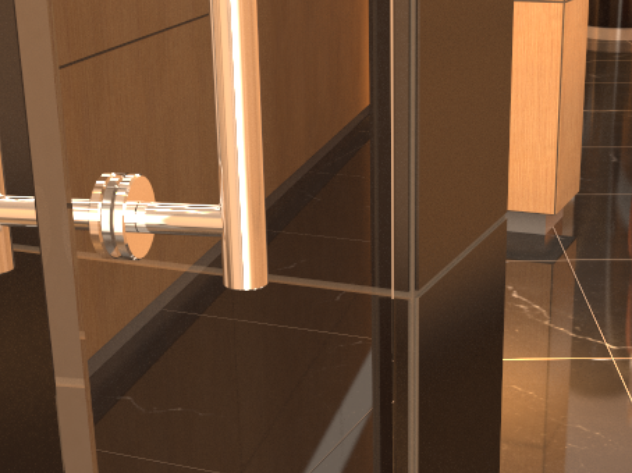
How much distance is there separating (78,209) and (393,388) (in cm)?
97

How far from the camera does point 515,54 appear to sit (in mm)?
4818

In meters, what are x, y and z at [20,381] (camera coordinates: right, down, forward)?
(-0.43, 0.21, 1.81)

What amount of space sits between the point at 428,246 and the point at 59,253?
3.10ft

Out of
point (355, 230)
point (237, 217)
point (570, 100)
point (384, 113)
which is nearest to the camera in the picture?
point (237, 217)

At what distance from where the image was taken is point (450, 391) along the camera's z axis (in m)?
1.68

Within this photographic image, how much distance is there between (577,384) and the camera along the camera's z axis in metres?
3.54

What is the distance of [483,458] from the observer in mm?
1879

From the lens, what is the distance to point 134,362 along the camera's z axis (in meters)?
0.70

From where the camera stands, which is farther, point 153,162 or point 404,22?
point 404,22

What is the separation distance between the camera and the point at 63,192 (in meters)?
0.61

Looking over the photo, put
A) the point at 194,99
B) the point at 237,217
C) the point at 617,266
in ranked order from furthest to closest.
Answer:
the point at 617,266 > the point at 194,99 > the point at 237,217

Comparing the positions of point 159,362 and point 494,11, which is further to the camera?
point 494,11

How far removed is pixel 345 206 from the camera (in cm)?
123

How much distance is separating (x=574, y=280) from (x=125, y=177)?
3.93m

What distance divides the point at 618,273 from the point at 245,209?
4034 millimetres

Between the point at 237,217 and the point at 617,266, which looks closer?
the point at 237,217

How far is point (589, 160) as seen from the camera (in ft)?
20.6

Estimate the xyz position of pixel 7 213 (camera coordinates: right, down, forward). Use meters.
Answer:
(-0.17, -0.01, 0.69)

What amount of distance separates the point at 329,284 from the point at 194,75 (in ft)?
1.39

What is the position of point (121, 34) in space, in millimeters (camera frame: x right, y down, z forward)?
(-102, -107, 668)

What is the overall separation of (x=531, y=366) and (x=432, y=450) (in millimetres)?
2114

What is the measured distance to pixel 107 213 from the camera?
658 mm
